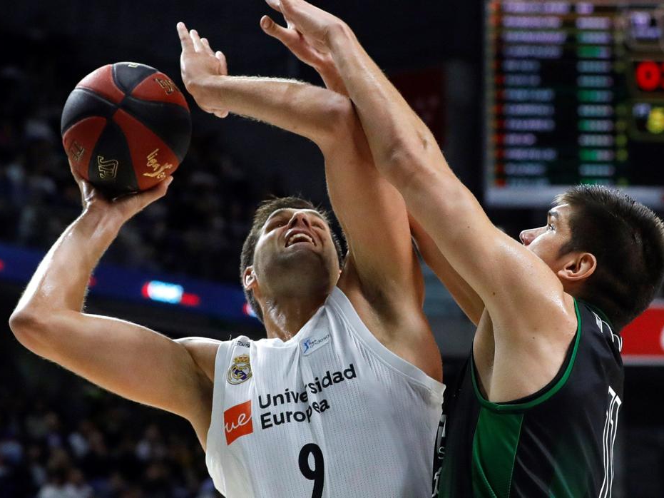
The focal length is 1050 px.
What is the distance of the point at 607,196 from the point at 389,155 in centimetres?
54

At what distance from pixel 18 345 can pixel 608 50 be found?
357 inches

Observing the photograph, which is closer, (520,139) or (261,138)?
(520,139)

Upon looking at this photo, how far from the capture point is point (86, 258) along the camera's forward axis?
3135 mm

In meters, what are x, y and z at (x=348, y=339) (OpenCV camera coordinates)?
(0.04, 0.25, 2.87)

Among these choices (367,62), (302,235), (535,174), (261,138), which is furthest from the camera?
(261,138)

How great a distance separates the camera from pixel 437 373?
290 centimetres

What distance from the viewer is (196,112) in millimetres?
17265

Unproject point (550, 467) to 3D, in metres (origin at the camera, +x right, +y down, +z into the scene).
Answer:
(0.48, 0.48, 2.29)

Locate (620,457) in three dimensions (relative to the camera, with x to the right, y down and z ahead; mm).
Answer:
(4003, 2891, 14526)

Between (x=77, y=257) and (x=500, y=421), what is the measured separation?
1435mm

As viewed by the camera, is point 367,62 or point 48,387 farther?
point 48,387

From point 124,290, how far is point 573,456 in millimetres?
10498

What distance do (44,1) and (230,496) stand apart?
15.8 meters

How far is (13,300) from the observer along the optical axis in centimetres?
1386

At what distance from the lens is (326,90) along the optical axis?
9.32 feet

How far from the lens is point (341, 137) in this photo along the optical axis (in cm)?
277

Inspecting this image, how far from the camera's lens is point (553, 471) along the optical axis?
2.30 metres

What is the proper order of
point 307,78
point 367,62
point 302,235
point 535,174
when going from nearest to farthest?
point 367,62 < point 302,235 < point 535,174 < point 307,78

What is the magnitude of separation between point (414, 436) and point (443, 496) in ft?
1.08

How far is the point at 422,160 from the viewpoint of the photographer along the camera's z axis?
246cm

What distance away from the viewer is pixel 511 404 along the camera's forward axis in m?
2.27

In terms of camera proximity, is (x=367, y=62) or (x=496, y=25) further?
(x=496, y=25)
